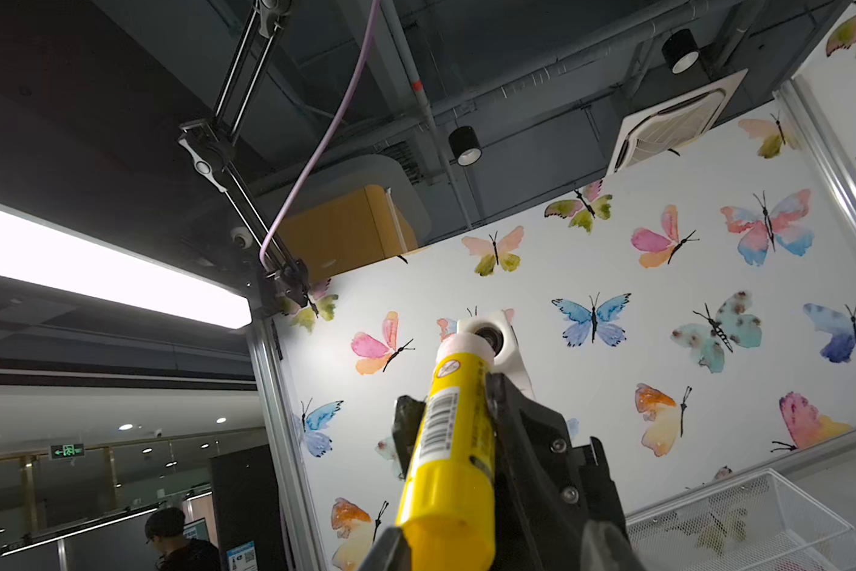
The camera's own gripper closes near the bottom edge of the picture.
Centering the claw on the yellow cylindrical glue stick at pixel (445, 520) means moving it 10 mm left and 8 mm up.
